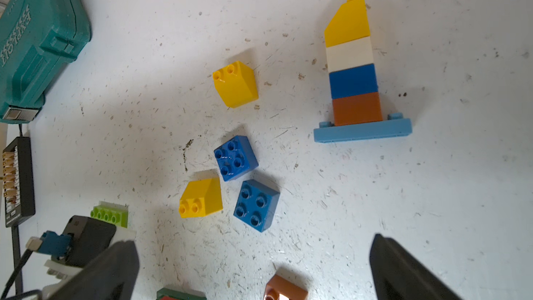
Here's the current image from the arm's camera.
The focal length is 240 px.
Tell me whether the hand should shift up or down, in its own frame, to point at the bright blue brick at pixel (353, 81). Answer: It's up.
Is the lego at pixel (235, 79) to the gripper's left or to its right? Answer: For the lego at pixel (235, 79), it's left.
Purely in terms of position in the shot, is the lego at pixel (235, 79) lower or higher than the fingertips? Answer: The lego at pixel (235, 79) is higher in the shot.
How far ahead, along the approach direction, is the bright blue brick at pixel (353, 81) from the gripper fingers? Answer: Around 10.9 centimeters forward.
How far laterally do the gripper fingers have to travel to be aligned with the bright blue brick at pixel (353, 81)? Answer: 7.5 centimeters to the right or so.
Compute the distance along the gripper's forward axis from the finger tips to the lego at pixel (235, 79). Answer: That'd be 15.9 centimeters.
